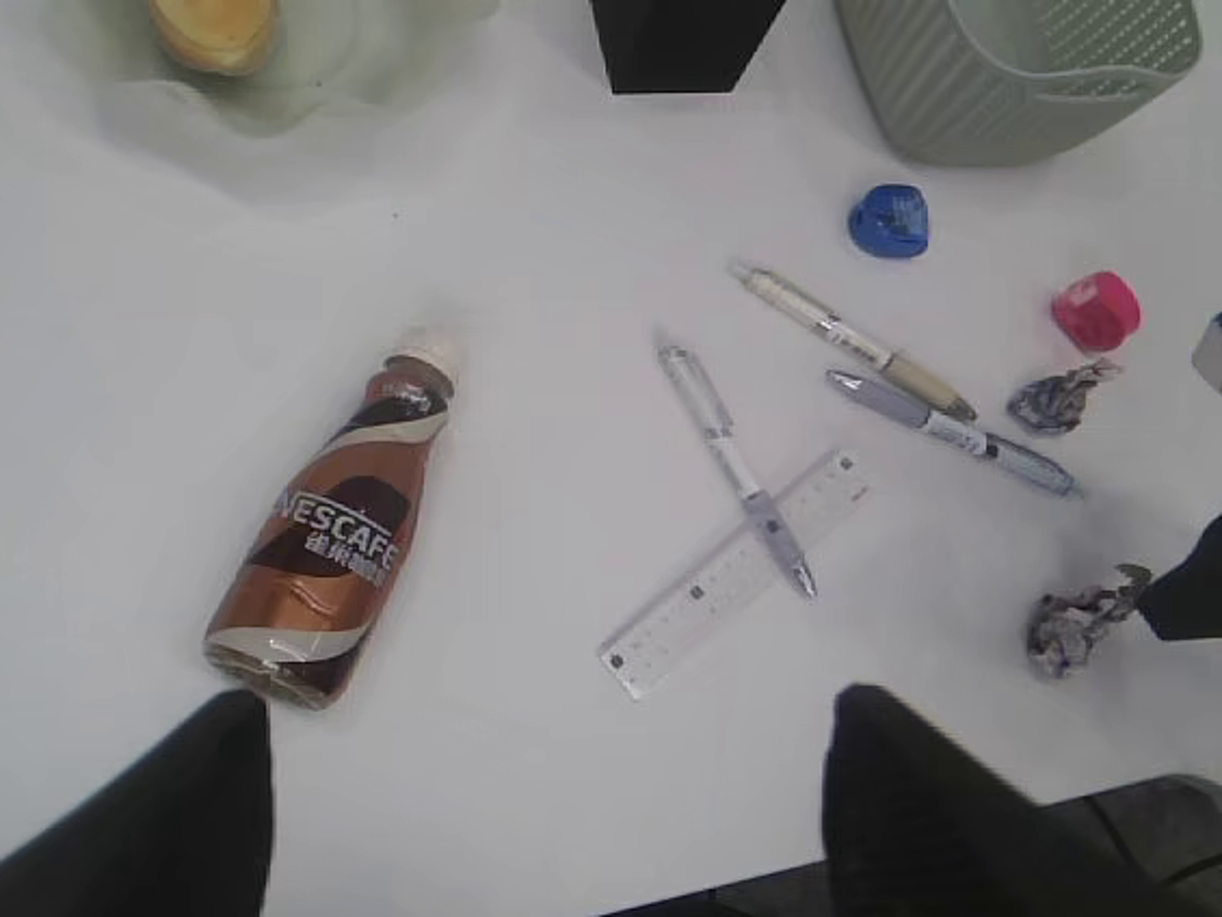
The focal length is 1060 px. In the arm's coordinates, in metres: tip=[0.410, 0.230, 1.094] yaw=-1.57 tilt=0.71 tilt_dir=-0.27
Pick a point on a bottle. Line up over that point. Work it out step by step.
Bottle: at (310, 589)
Where the gripper would land: (350, 807)
Error right in the image ≈ -0.024 m
Error up in the image ≈ 0.077 m
Image right, in the arm's axes = (cos(yaw), sin(yaw)) = (cos(-1.57), sin(-1.57)) = (0.001, -1.000)
Image up, in the arm's axes = (-sin(yaw), cos(yaw)) = (1.000, 0.001)
Move = error right · image right + error up · image up = -0.024 · (0.001, -1.000) + 0.077 · (1.000, 0.001) = (0.077, 0.024) m
Goal = tip + move = (0.410, 0.230) + (0.077, 0.024) = (0.487, 0.254) m
Length of the move = √(0.077² + 0.024²) = 0.081 m
Already lined up (within 0.02 m)? 0.081 ≥ 0.02, so no
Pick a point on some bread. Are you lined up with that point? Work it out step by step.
Bread: at (223, 37)
Where the gripper would land: (350, 807)
Error right in the image ≈ -0.078 m
Error up in the image ≈ 0.323 m
Image right, in the arm's axes = (cos(yaw), sin(yaw)) = (cos(-1.57), sin(-1.57)) = (0.001, -1.000)
Image up, in the arm's axes = (-sin(yaw), cos(yaw)) = (1.000, 0.001)
Move = error right · image right + error up · image up = -0.078 · (0.001, -1.000) + 0.323 · (1.000, 0.001) = (0.323, 0.078) m
Goal = tip + move = (0.410, 0.230) + (0.323, 0.078) = (0.733, 0.308) m
Length of the move = √(0.323² + 0.078²) = 0.332 m
Lined up (within 0.02 m)? 0.332 ≥ 0.02, so no
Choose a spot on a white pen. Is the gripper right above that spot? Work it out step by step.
White pen: at (686, 373)
Where the gripper would land: (350, 807)
Error right in the image ≈ 0.149 m
Error up in the image ≈ 0.205 m
Image right, in the arm's axes = (cos(yaw), sin(yaw)) = (cos(-1.57), sin(-1.57)) = (0.001, -1.000)
Image up, in the arm's axes = (-sin(yaw), cos(yaw)) = (1.000, 0.001)
Move = error right · image right + error up · image up = 0.149 · (0.001, -1.000) + 0.205 · (1.000, 0.001) = (0.205, -0.149) m
Goal = tip + move = (0.410, 0.230) + (0.205, -0.149) = (0.615, 0.081) m
Length of the move = √(0.205² + (-0.149)²) = 0.253 m
Lined up (within 0.02 m)? 0.253 ≥ 0.02, so no
